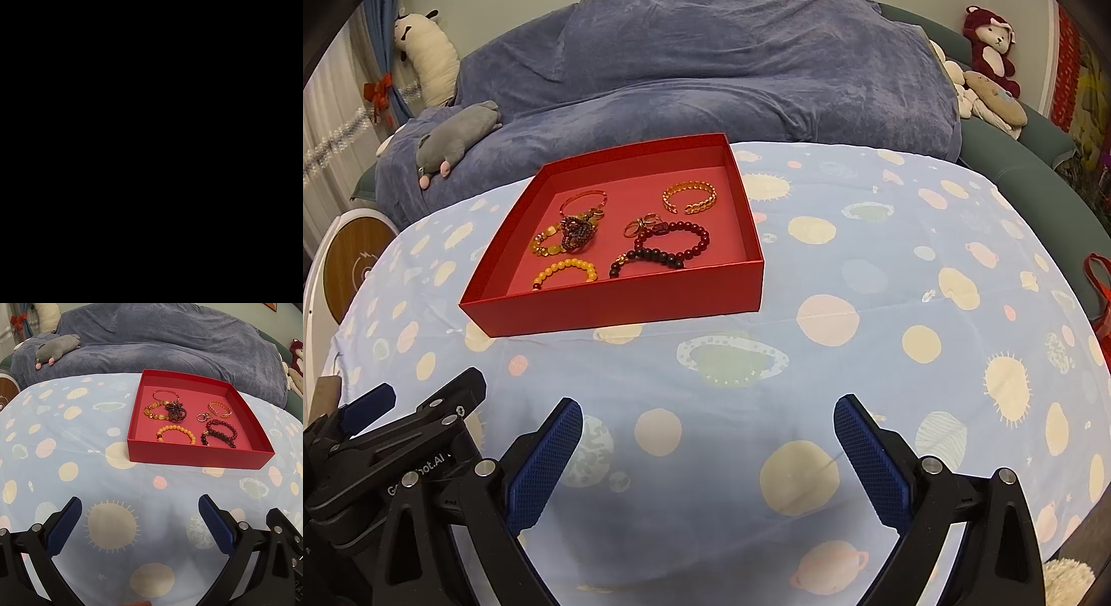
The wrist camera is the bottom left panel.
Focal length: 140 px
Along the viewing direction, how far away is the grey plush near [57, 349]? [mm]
650 millimeters.
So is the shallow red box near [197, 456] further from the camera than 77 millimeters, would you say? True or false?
True.
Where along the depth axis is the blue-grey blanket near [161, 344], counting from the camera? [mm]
822 millimeters.
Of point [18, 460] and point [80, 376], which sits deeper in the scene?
Point [80, 376].
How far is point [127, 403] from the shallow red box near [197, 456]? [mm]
194 millimeters.
